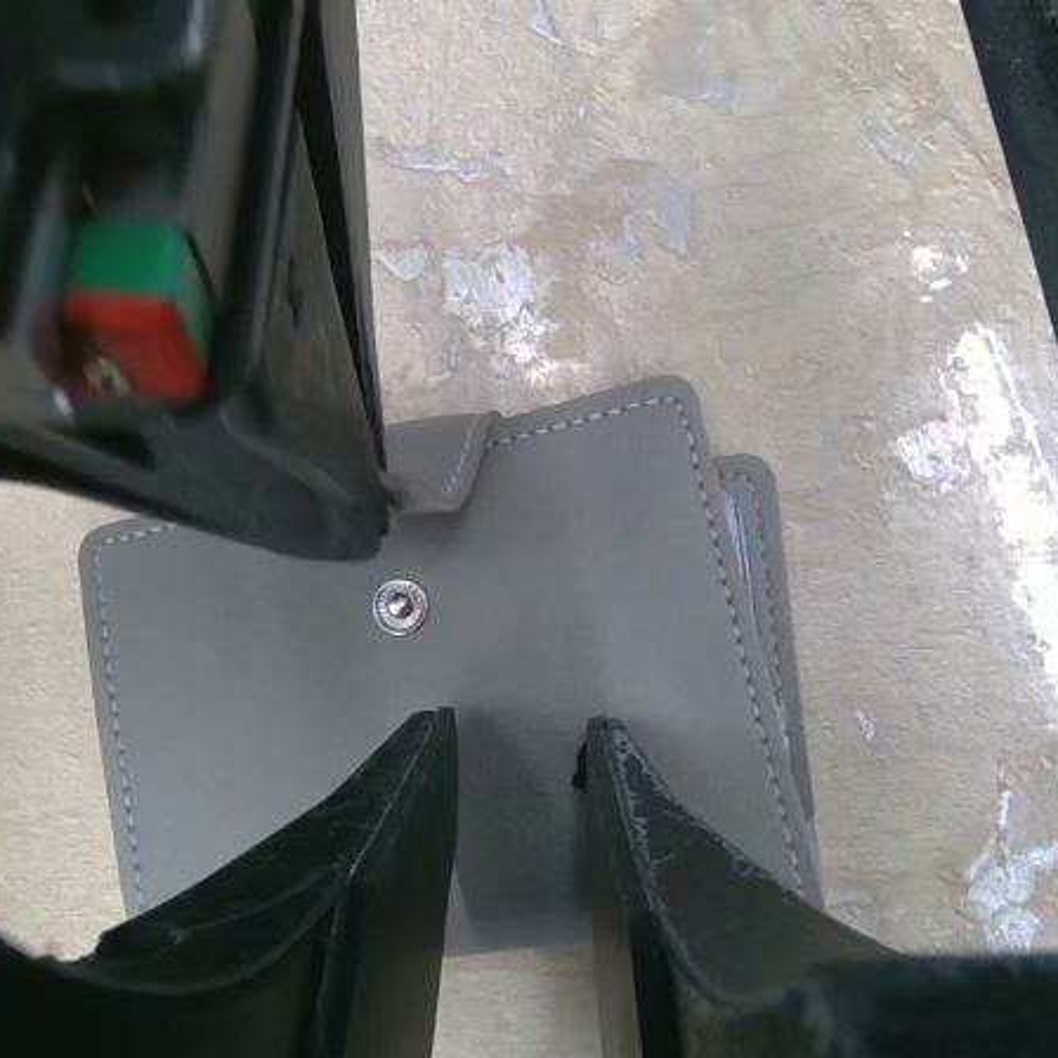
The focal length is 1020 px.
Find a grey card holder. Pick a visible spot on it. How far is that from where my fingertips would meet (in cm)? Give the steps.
Where the fingertips would meet: at (516, 742), depth ≈ 14.8 cm
Grey card holder: at (593, 619), depth ≈ 15.4 cm
Ahead = object depth - fingertip depth = 15.4 - 14.8 = 0.6 cm
Right of the fingertips ≈ 1.1 cm
Down from the fingertips ≈ -1.8 cm
Distance = sqrt(ahead^2 + right^2 + down^2) = sqrt(0.6^2 + 1.1^2 + (-1.8)^2) = 2.2 cm
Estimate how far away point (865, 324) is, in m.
0.17
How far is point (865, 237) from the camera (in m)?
0.17
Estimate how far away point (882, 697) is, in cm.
15.8
